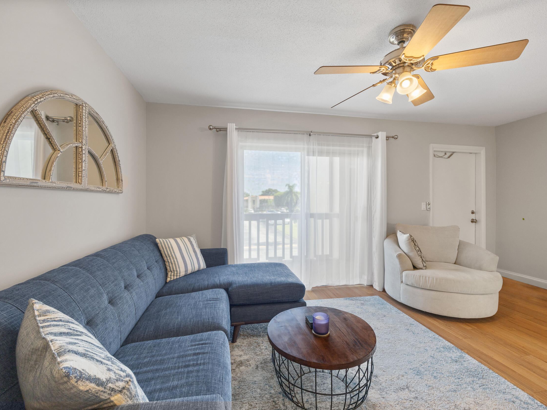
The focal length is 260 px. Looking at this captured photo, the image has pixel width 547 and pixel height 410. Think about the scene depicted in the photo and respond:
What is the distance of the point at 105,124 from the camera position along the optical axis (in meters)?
2.01

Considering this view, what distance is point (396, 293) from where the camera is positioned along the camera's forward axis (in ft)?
10.0

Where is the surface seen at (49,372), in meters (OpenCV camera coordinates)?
(-0.55, 0.41, 0.64)

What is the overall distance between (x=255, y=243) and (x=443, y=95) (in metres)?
2.84

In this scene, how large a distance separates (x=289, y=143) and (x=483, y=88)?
2.20 m

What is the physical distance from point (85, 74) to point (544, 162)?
17.6 feet

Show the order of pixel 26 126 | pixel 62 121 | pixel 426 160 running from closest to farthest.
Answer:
1. pixel 26 126
2. pixel 62 121
3. pixel 426 160

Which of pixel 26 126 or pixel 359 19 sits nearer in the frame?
pixel 26 126

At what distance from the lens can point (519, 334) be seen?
7.68 feet

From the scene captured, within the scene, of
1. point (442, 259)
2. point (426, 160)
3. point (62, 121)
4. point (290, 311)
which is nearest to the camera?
point (62, 121)

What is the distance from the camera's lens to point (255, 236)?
3415mm

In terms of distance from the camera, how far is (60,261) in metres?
1.50

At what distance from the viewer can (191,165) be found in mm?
3277

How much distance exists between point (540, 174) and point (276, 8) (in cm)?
430

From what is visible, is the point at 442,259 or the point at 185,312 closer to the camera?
the point at 185,312

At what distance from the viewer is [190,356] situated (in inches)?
48.9

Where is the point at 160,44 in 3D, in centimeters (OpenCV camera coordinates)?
(-88, -126, 203)

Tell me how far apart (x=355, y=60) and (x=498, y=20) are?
0.96 m

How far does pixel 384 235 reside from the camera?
3.54 m

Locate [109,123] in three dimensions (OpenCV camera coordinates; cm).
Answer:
(-135, -68, 214)

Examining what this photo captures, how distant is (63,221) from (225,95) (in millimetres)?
2139

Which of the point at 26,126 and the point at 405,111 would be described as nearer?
the point at 26,126

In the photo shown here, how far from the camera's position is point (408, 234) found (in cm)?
327
